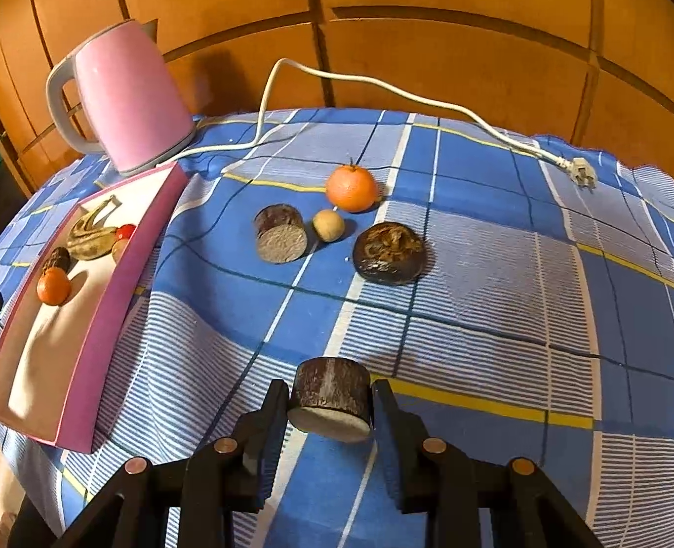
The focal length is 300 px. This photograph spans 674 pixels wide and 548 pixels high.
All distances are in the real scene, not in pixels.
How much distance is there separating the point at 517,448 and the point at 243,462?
13.4 centimetres

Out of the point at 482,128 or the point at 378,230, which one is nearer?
the point at 378,230

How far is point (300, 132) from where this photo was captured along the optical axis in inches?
13.92

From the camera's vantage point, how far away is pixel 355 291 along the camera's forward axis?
0.629ft

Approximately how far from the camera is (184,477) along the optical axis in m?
0.055

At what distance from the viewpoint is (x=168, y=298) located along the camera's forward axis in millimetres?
165

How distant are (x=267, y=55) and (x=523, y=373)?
0.508 m

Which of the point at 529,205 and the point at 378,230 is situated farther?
the point at 529,205

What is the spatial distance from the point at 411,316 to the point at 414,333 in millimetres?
12

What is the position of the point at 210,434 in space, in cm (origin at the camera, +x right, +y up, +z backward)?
(-5.7, -7.1, -11.4)

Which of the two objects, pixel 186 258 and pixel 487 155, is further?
pixel 487 155

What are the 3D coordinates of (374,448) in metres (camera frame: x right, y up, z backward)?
(0.018, -0.082, -0.126)

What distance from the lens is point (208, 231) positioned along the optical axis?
0.238 meters

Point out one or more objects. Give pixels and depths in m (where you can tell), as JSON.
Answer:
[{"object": "plug", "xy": [579, 172]}, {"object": "dark round fruit", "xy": [388, 253], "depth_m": 0.182}, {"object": "tan fruit", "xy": [329, 225], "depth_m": 0.212}]

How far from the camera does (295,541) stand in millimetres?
96

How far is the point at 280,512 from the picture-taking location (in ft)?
0.348

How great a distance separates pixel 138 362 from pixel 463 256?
9.26 inches

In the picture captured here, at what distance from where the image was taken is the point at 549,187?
0.255m
